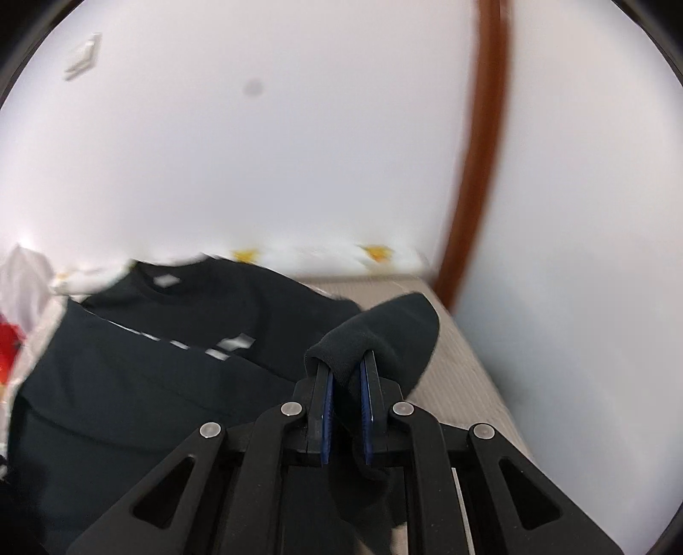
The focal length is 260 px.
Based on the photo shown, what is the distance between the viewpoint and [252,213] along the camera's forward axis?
431mm

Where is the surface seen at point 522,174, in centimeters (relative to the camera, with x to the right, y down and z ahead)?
(30.8, -20.0, 34.6)

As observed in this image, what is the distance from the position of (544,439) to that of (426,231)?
480 millimetres

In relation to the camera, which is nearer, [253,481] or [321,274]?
[253,481]

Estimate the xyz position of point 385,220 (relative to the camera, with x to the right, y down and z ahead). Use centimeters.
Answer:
(8.1, -13.5, 49.7)

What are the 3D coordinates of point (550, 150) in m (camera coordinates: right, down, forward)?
(0.325, -0.221, 0.273)

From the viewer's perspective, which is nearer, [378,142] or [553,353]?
[553,353]

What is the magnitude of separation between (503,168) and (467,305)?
0.303 metres

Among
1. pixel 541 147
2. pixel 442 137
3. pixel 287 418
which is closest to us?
pixel 287 418

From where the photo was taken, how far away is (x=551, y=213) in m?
0.305

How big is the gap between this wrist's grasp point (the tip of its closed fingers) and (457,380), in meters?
0.260

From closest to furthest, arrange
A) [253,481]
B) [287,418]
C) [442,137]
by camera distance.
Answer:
1. [253,481]
2. [287,418]
3. [442,137]

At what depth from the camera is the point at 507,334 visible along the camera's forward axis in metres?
0.425

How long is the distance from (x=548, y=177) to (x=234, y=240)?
0.553m

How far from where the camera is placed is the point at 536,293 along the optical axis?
1.168ft

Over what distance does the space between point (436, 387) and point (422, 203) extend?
0.352m

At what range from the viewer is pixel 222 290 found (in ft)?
1.303

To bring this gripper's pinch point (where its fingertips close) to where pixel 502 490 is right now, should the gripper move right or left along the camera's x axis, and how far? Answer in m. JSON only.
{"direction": "right", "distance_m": 0.038}

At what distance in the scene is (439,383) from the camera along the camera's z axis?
315 millimetres

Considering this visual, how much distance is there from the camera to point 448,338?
38.7 centimetres

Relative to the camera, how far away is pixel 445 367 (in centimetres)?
33.8

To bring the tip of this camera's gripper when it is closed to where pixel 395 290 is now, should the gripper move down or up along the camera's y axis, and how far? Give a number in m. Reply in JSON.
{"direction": "up", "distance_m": 0.037}

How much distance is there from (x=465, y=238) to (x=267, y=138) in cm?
42.5

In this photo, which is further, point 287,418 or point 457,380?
point 457,380

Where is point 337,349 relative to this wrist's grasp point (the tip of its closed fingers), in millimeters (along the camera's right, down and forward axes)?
(-4, -11, -17)

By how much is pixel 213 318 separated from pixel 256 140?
28.9 cm

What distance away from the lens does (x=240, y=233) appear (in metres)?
0.446
